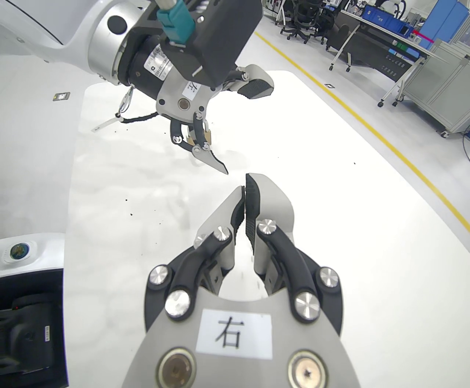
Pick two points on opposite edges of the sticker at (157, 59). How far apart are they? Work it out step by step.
Physical size ≈ 2.3 cm
Edges: (149, 54), (170, 69)
Size in the image = √((170 − 149)² + (69 − 54)²) = 26 px
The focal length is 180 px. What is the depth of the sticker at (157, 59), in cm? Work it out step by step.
Distance from the camera = focal length × physical size / size in the image = 180 × 2.3 / 26 = 15.9 cm
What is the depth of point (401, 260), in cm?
24.4
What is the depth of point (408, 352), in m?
0.175
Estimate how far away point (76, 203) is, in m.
0.241
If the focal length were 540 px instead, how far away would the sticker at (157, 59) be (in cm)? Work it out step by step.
Distance from the camera = focal length × physical size / size in the image = 540 × 2.3 / 26 = 47.8 cm
